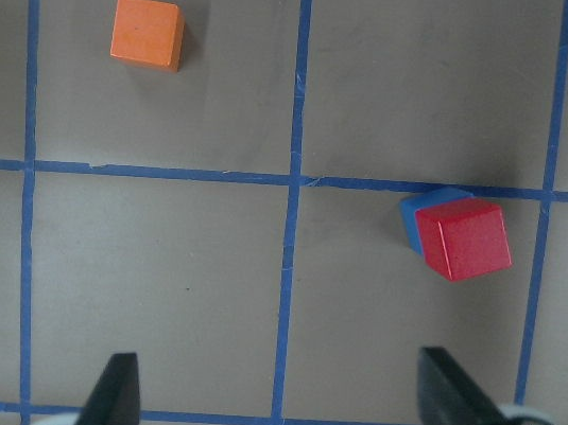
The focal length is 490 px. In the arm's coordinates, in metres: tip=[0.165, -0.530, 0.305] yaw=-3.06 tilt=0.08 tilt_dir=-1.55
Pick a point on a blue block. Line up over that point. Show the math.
Blue block: pixel (447, 194)
Going straight down, the gripper lands at: (251, 238)
Gap right in the image ≈ 0.171 m
Gap up in the image ≈ 0.038 m
Image right, in the arm's axes = (cos(yaw), sin(yaw)) = (cos(-3.06), sin(-3.06)) = (-0.997, -0.082)
Image up, in the arm's axes = (-sin(yaw), cos(yaw)) = (0.082, -0.997)
Move = gap right · image right + gap up · image up = 0.171 · (-0.997, -0.082) + 0.038 · (0.082, -0.997) = (-0.167, -0.052) m
New position = tip + move = (0.165, -0.530) + (-0.167, -0.052) = (-0.002, -0.582) m
Length of the move = √((-0.167)² + (-0.052)²) = 0.175 m
Lined up before the move (within 0.02 m)? 0.175 ≥ 0.02, so no
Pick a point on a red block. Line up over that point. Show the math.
Red block: pixel (464, 238)
Going straight down, the gripper lands at: (251, 238)
Gap right in the image ≈ 0.155 m
Gap up in the image ≈ 0.008 m
Image right, in the arm's axes = (cos(yaw), sin(yaw)) = (cos(-3.06), sin(-3.06)) = (-0.997, -0.082)
Image up, in the arm's axes = (-sin(yaw), cos(yaw)) = (0.082, -0.997)
Move = gap right · image right + gap up · image up = 0.155 · (-0.997, -0.082) + 0.008 · (0.082, -0.997) = (-0.154, -0.021) m
New position = tip + move = (0.165, -0.530) + (-0.154, -0.021) = (0.011, -0.551) m
Length of the move = √((-0.154)² + (-0.021)²) = 0.155 m
Lined up before the move (within 0.02 m)? 0.155 ≥ 0.02, so no
